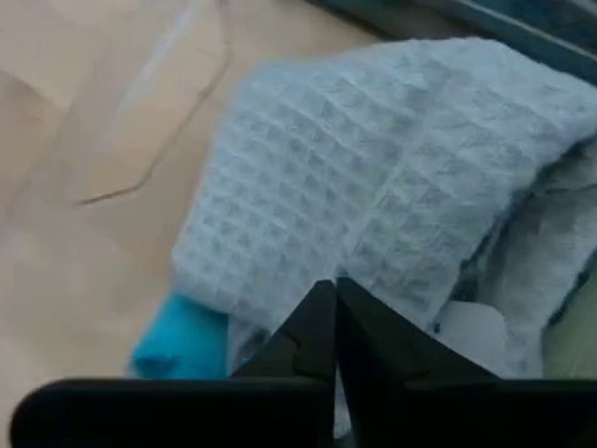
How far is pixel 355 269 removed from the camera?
0.362 feet

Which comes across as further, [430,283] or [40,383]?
[40,383]

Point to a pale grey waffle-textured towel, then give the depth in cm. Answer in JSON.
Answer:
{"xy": [416, 162], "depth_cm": 10.6}

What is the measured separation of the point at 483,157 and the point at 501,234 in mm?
36

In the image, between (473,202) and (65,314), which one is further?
(65,314)

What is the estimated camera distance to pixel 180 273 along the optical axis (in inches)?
5.10

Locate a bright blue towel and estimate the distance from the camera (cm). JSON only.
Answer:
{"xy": [173, 349], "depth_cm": 13.3}

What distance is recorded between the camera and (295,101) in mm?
115

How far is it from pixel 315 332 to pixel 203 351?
0.075m

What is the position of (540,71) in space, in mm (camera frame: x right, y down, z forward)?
(66, -41, 109)

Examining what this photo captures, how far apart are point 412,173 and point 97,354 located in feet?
0.691

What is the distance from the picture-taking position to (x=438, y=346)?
0.223 feet

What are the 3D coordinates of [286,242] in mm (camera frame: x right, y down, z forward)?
(-4, 5, 118)

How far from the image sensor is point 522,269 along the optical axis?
0.409 ft

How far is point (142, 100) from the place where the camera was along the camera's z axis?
0.740ft

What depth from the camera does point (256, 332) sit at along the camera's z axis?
12.6 cm

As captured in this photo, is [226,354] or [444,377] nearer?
[444,377]

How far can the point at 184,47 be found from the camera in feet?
0.717

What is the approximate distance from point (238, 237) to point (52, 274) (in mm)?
178
